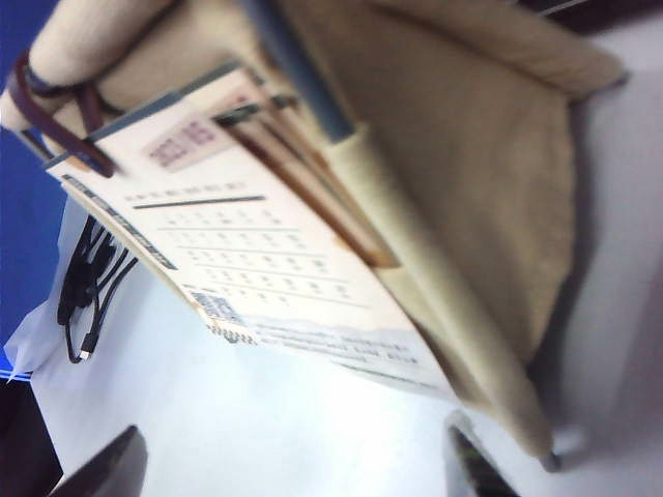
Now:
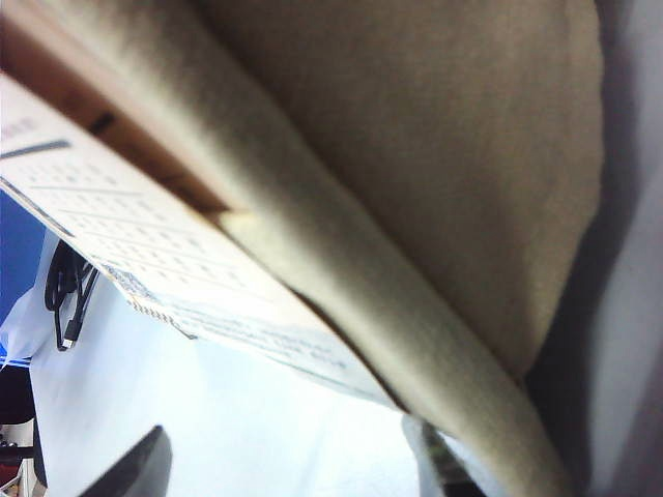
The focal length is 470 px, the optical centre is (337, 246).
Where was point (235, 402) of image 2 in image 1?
[282, 389]
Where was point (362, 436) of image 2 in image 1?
[401, 403]
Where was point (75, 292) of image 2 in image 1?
[87, 307]
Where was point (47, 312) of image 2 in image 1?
[57, 326]
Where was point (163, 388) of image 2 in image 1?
[203, 386]
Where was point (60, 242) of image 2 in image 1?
[73, 260]
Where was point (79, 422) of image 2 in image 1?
[104, 425]
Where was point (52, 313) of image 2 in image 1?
[62, 327]
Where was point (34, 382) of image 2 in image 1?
[39, 394]
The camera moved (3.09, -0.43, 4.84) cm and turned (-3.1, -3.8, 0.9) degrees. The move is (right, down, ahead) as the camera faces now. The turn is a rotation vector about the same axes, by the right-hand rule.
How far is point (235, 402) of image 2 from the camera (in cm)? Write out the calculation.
In image 1: (282, 389)
Lens distortion: small
Corrected for the turn = (282, 389) rotated by (3.1, 3.8, -0.9) degrees = (316, 362)
Disparity in x = 316 - 235 = 81 px
Pixels from centre = 316 - 337 = -21 px
Depth = (focal length * move right - pixels from centre * move ahead) / disparity = (470 * 3.09 - (-21) * 4.84) / 81 = (1452.3 - (-101.64)) / 81 = 1553.94 / 81 = 19.2 cm
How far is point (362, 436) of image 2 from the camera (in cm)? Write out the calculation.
In image 1: (401, 403)
Lens distortion: small
Corrected for the turn = (401, 403) rotated by (3.1, 3.8, -0.9) degrees = (434, 376)
Disparity in x = 434 - 362 = 72 px
Pixels from centre = 434 - 337 = 97 px
Depth = (focal length * move right - pixels from centre * move ahead) / disparity = (470 * 3.09 - 97 * 4.84) / 72 = (1452.3 - 469.48) / 72 = 982.82 / 72 = 13.7 cm
